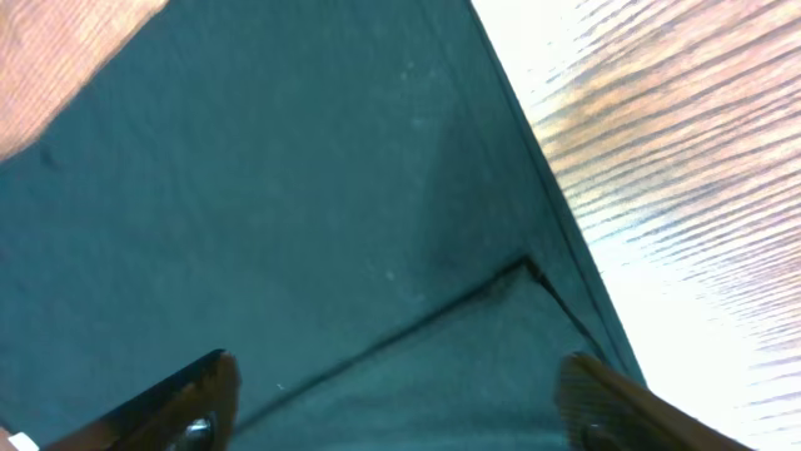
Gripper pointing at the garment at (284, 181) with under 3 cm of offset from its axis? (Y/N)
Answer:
N
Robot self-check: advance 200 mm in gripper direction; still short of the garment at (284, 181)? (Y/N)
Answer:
N
